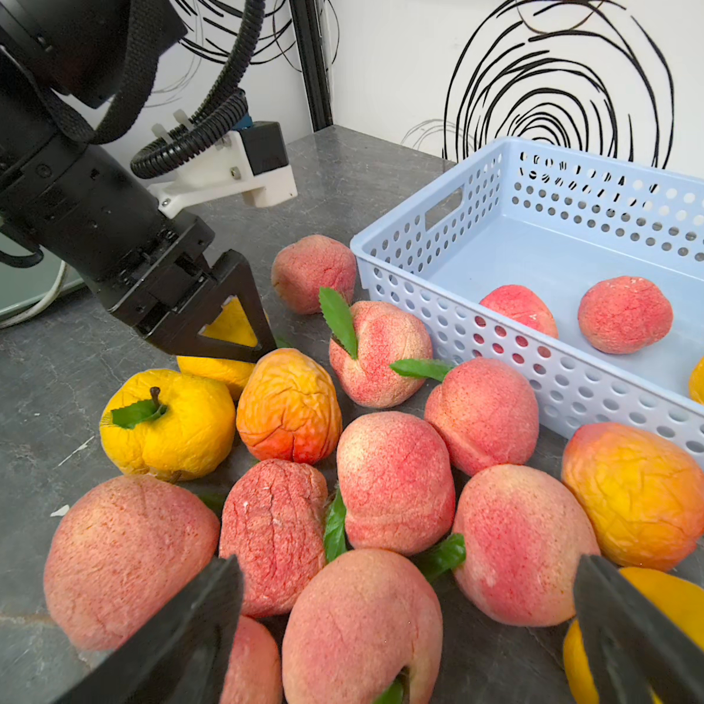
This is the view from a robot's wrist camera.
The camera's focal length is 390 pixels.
side-to-side offset of the pink peach located at <393, 460> from fingertips
[m] Tell me briefly. 0.008m left.
side-to-side offset of the light blue basket located at <546, 218> from fingertips
[m] Tell me briefly. 0.153m right.
Determine if the end effector, advanced 0.04m along its pointing direction, would still be short of the pink peach located at <393, 460>. (Y/N) Y
In the gripper's frame of reference, is the light blue basket located at <546, 218> up or down from the jaws' axis, and how much (m)? Tell me briefly. Approximately 0.013m up.
